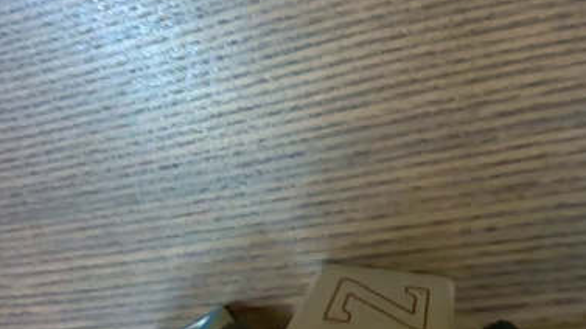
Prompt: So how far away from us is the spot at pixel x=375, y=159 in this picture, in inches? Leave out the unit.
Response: 4.1

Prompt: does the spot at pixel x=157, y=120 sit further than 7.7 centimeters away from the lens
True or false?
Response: True.

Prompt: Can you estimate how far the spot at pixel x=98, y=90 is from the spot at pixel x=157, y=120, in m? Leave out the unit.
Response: 0.015

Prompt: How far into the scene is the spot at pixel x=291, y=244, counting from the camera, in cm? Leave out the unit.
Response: 11.7

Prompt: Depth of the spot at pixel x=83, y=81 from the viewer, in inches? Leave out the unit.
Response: 4.8

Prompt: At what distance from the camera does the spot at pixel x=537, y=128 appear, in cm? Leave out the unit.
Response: 9.3

